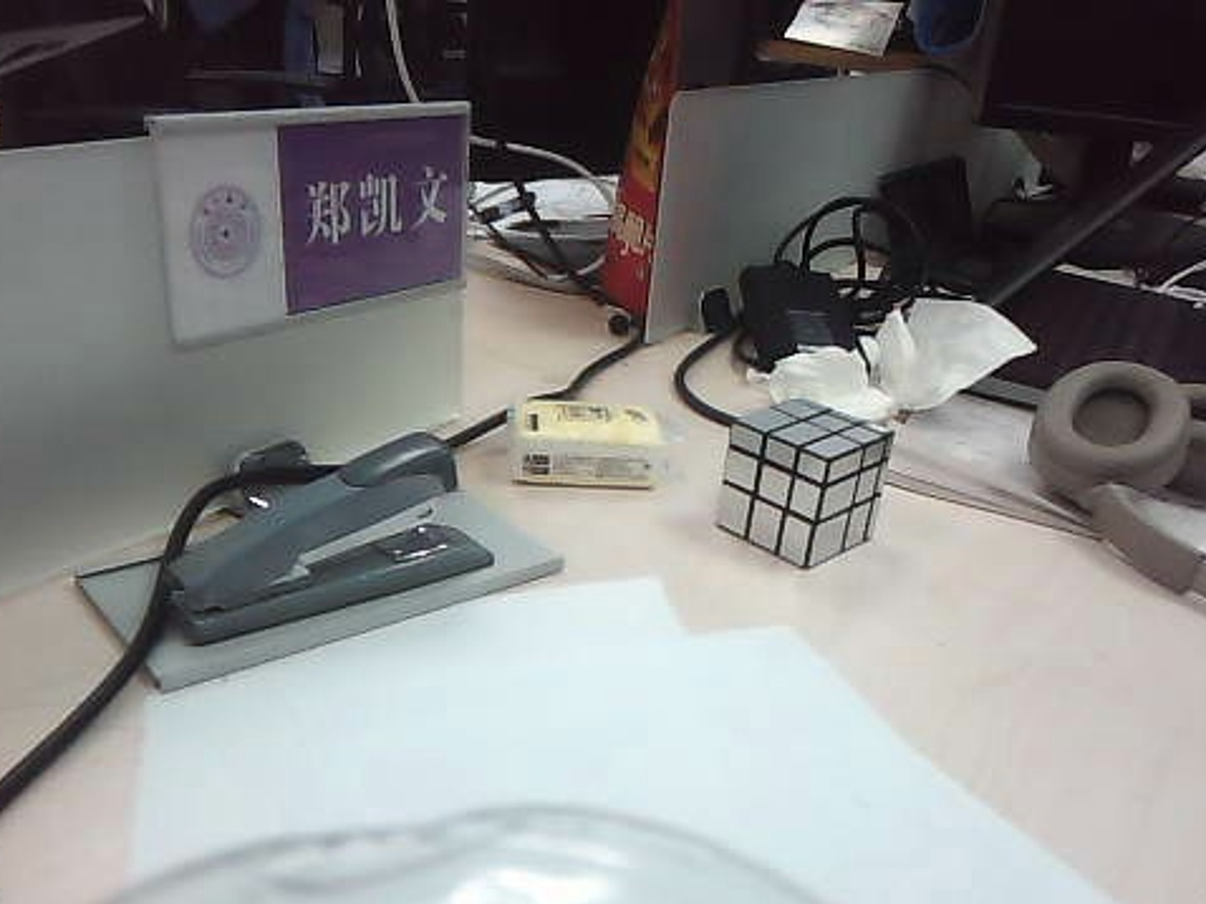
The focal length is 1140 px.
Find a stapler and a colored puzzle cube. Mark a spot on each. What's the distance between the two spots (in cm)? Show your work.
Stapler: pixel (351, 536), depth ≈ 46.1 cm
Colored puzzle cube: pixel (801, 491), depth ≈ 53.0 cm
Difference in the image plane ≈ 19.3 cm
Depth difference = 53.0 − 46.1 = 6.9 cm
Straight-line distance = √(difference in the image plane² + depth difference²) = √(19.3² + 6.9²) = 20.5 cm
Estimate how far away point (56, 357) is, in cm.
43.6
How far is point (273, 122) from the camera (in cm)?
47.0
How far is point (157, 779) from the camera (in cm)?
37.3
